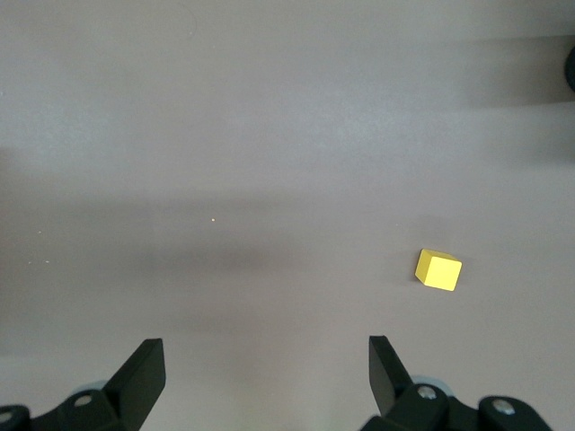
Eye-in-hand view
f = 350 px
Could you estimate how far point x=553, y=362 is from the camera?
61.6 cm
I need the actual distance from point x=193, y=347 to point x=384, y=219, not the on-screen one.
41.4 cm
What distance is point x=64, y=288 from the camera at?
62.9 cm
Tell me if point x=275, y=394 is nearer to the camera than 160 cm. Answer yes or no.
Yes
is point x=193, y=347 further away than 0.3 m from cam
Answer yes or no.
Yes
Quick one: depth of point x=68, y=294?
63.1 cm
